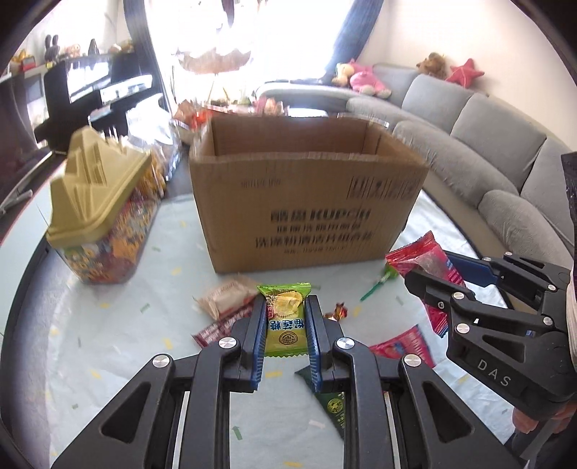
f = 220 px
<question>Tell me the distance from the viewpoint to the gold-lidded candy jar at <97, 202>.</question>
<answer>18.3 centimeters</answer>
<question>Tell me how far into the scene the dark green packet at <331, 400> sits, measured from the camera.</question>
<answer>15.9 centimeters</answer>
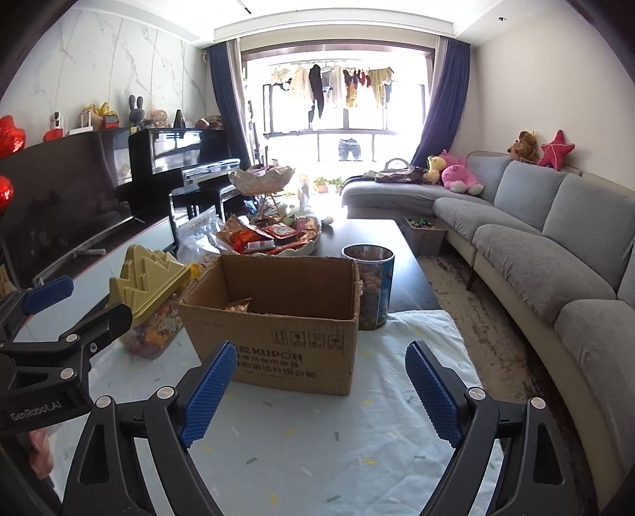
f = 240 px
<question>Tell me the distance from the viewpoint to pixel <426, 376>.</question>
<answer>8.9 centimeters</answer>
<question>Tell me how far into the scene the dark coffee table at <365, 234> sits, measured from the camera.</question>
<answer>91.8 centimeters</answer>
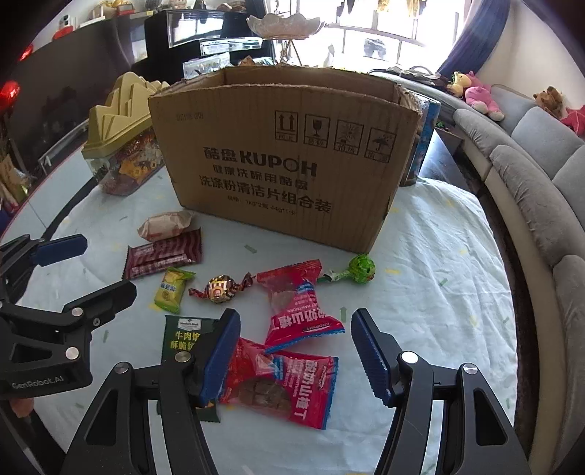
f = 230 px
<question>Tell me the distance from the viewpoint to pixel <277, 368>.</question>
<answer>14.1 centimeters</answer>
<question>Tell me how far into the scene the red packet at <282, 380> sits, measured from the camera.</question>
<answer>13.6 centimeters</answer>
